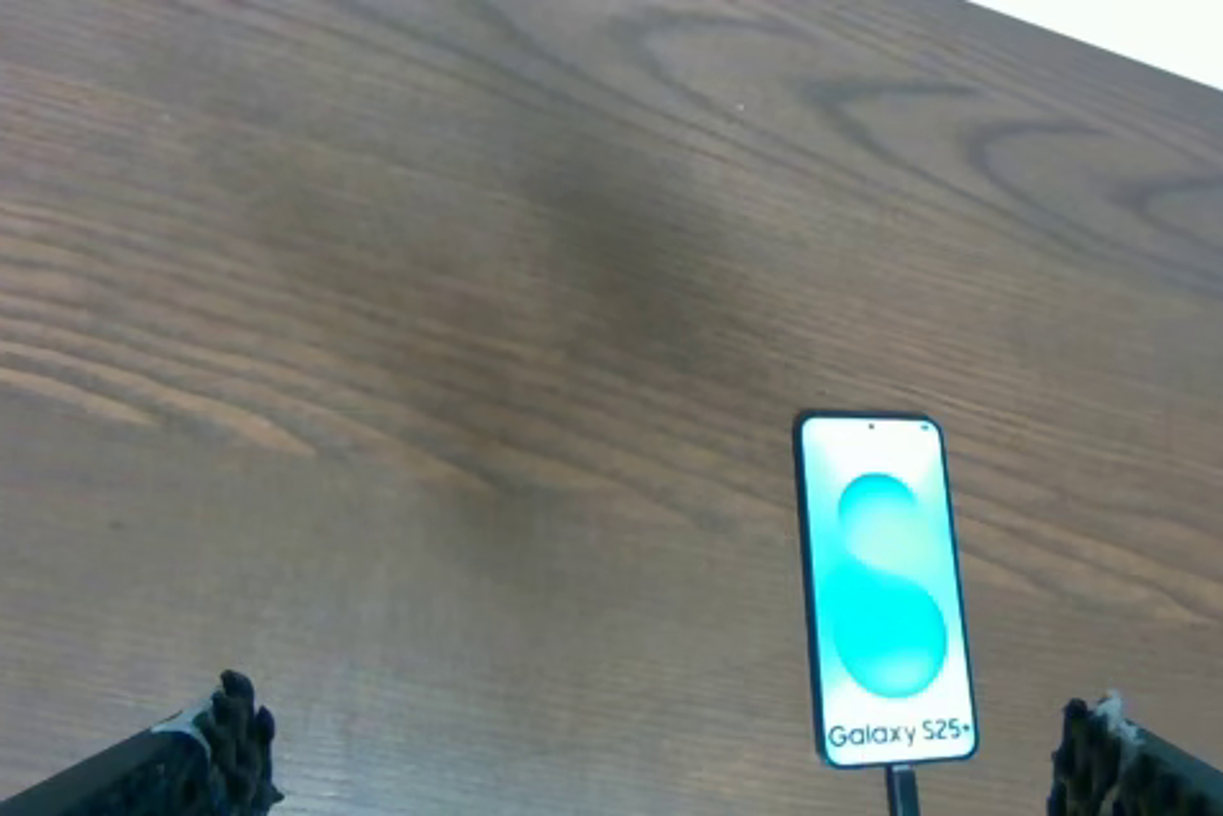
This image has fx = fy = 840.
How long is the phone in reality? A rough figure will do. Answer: That's around 16cm.
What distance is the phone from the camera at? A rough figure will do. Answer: I'd estimate 37cm.
